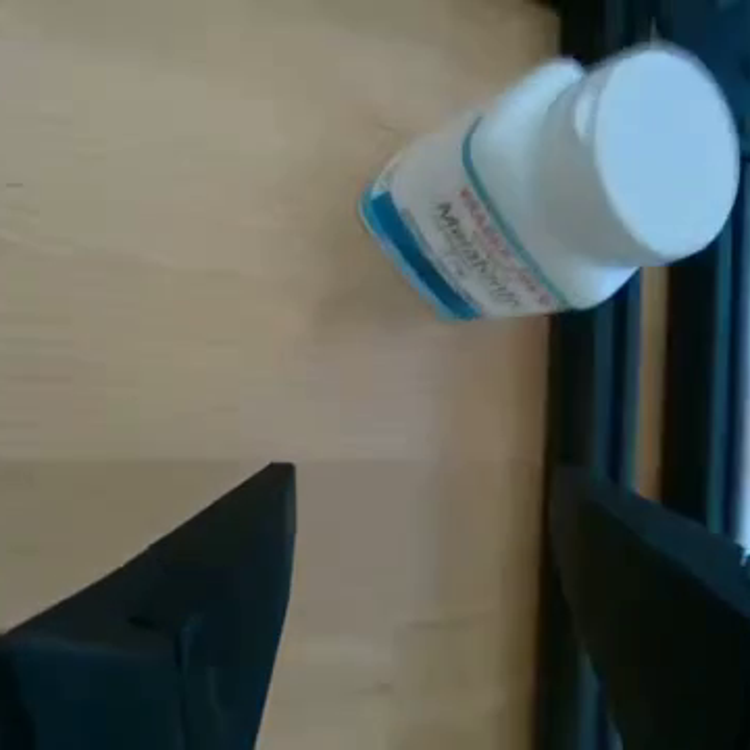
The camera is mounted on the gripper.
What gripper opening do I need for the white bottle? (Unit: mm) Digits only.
49

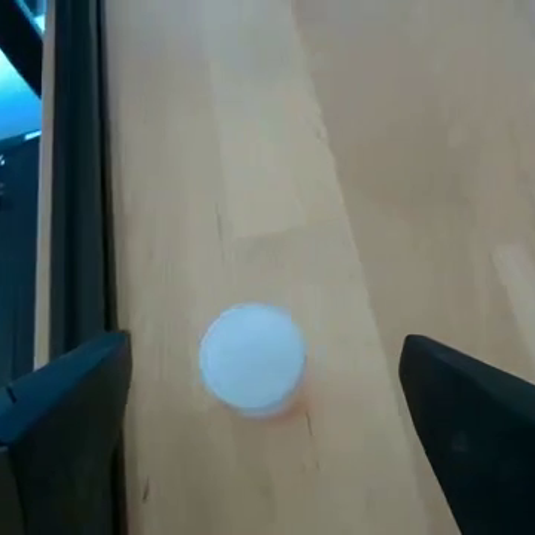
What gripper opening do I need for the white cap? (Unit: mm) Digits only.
26

